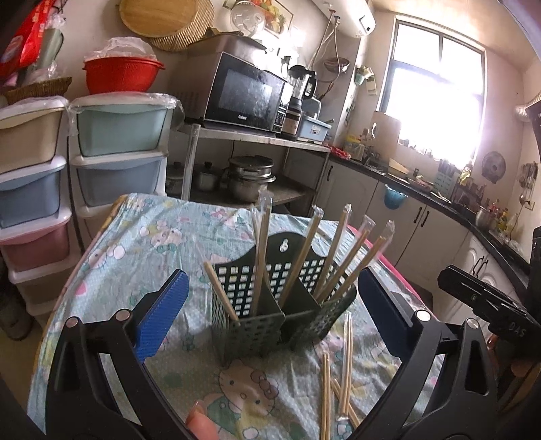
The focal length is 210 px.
In this picture, how far from the camera is the dark green perforated utensil holder at (271, 305)? A rough figure will do.
Estimated at 226 mm.
In this picture, how far from the camera is the spot at (259, 170)? A rough figure will do.
Estimated at 988 mm.
In this picture, how far from the camera is the light blue cartoon-print cloth at (149, 250)? A rough figure will do.
Estimated at 369 mm.
In this picture, how far from the camera is the spot at (409, 173)? A rough figure will do.
Estimated at 1516 mm.
In this picture, how far from the camera is the spot at (369, 51)? A rough figure will do.
Estimated at 1466 mm.
In this picture, how far from the camera is the spot at (128, 89)? A rough figure will do.
Estimated at 419 mm.
Tell which is farther away: the spot at (419, 119) or the spot at (219, 325).
Probably the spot at (419, 119).
Length of the straight line joining the light blue cartoon-print cloth at (149, 250) and the dark green perforated utensil holder at (271, 305)? A rough figure will do.
roughly 286 mm
